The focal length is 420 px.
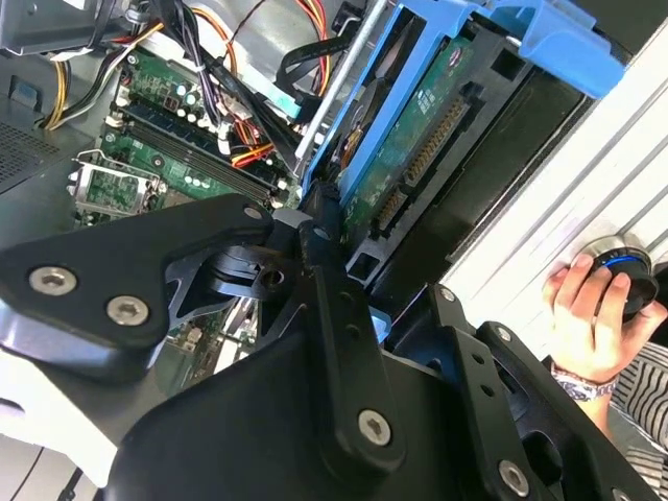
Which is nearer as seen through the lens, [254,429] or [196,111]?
[254,429]

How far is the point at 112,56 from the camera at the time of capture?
1.044 feet

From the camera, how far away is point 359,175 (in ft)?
0.480

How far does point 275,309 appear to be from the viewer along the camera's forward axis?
0.109m

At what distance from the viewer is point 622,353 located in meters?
0.404

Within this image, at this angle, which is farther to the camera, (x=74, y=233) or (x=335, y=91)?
(x=335, y=91)

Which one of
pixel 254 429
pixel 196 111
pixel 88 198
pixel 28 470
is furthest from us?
pixel 28 470

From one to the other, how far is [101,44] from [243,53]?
112 millimetres

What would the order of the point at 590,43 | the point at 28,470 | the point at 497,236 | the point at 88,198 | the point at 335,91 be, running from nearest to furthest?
the point at 590,43, the point at 335,91, the point at 88,198, the point at 497,236, the point at 28,470

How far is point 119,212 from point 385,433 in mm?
388

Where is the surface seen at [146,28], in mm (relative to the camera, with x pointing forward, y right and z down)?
(296, -134, -159)

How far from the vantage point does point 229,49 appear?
0.314 m

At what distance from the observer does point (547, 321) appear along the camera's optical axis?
1.463 ft

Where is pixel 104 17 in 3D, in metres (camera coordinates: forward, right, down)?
(0.247, -0.137, -0.140)

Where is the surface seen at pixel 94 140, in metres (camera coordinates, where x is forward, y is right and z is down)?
(0.369, -0.214, -0.097)

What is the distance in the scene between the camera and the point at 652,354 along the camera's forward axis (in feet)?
2.111

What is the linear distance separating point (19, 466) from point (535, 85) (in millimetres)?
954

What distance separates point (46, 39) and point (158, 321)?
9.10 inches

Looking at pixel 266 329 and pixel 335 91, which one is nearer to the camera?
pixel 266 329

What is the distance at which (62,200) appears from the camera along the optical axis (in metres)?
0.361

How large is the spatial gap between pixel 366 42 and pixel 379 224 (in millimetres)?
117

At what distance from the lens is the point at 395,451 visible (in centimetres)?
6.1
